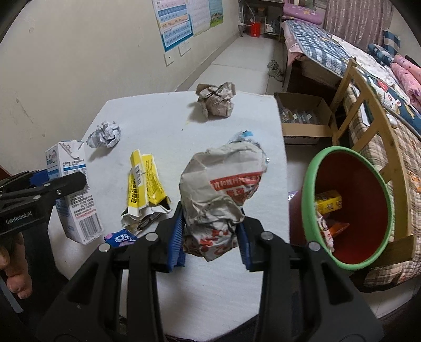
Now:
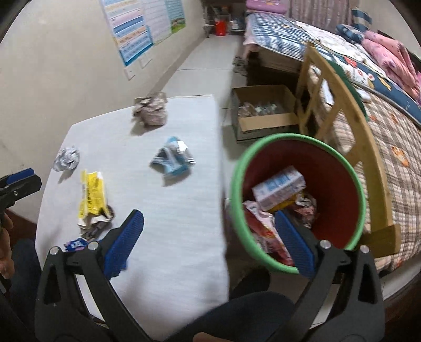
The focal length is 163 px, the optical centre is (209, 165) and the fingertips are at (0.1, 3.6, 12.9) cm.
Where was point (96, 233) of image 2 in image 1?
[146, 225]
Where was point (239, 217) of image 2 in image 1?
[313, 216]
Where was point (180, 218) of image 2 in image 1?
[253, 214]
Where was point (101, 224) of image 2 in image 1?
[155, 215]
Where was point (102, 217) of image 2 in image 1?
[161, 207]
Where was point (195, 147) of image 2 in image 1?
[264, 145]
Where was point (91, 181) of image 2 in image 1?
[146, 164]
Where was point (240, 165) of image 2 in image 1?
[313, 169]
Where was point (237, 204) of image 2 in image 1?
[312, 205]
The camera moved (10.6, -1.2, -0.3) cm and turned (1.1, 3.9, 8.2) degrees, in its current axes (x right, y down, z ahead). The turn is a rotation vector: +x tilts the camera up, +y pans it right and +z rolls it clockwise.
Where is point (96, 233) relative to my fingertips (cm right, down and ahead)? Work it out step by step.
In image 1: (146, 225)
Lens distortion: too large to triangulate
Depth: about 22.4 cm
Right of the camera: about -20.8 cm
Down from the camera: about 12.5 cm
From the fingertips = (right, down, depth) - fingertips = (-20.8, 12.5, 22.4) - (0.1, 3.6, 12.9) = (-20.9, 8.9, 9.5) cm
Would closing now pinch that exact spot? no
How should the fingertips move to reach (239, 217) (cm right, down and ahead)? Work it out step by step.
In image 1: (313, 216)
Lens distortion: too large to triangulate
Depth: about 20.3 cm
Right of the camera: about 3.9 cm
Down from the camera: about 6.8 cm
From the fingertips = (right, down, depth) - fingertips = (3.9, 6.8, 20.3) - (0.1, 3.6, 12.9) = (3.8, 3.2, 7.4) cm
Would closing now pinch that exact spot? no
